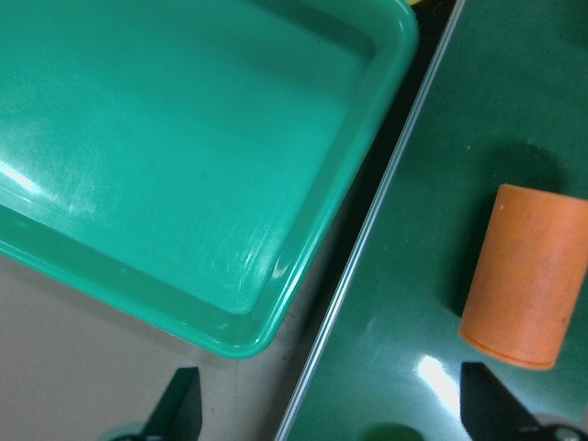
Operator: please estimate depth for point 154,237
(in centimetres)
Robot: 29.9 centimetres.
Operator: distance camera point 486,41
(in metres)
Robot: 0.209 metres.
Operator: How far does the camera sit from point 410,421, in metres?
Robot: 0.244 metres.
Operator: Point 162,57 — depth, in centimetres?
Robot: 27.7 centimetres.
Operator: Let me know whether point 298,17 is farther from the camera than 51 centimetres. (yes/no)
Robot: No.
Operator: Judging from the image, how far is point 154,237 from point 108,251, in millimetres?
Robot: 35 millimetres.
